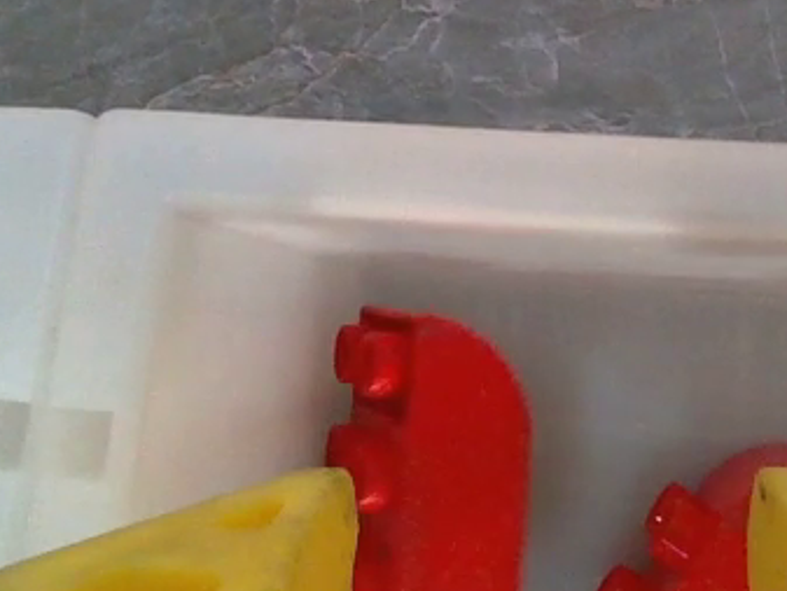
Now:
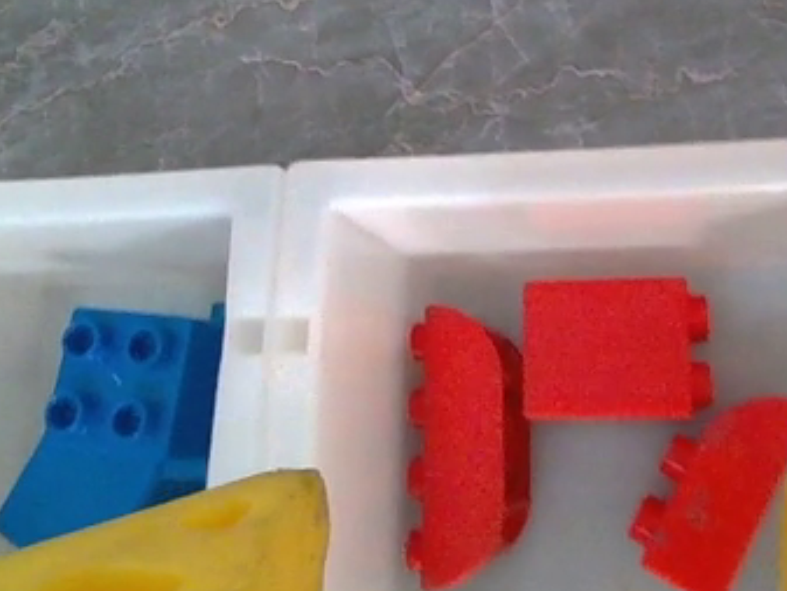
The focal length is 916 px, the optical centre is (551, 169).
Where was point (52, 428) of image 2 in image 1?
out of view
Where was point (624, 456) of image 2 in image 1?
[588, 531]
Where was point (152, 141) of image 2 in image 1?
out of view
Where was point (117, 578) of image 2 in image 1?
on the gripper
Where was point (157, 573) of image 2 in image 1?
on the gripper
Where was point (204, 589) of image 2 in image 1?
on the gripper
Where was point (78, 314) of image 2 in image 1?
out of view
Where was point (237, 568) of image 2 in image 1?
on the gripper
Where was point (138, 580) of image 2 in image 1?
on the gripper
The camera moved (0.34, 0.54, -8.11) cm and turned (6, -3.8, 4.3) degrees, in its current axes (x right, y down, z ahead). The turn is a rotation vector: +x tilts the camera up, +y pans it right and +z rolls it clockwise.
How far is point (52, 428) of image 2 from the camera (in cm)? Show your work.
In image 1: out of view, so can't triangulate
Estimated depth ≈ 20.0 cm
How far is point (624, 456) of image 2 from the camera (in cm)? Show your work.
In image 1: (588, 531)
Lens distortion: small
Without the rotation = (588, 531) rotated by (-6, 3.8, -4.3) degrees = (685, 643)
Parallax in y = 643 - 456 = 187 px
Pixels from centre = 643 - 169 = 474 px
Depth = (focal length * move down - pixels from centre * move ahead) / parallax = (916 * 0.54 - 474 * (-8.11)) / 187 = (494.64 - (-3844.14)) / 187 = 4338.78 / 187 = 23.2 cm
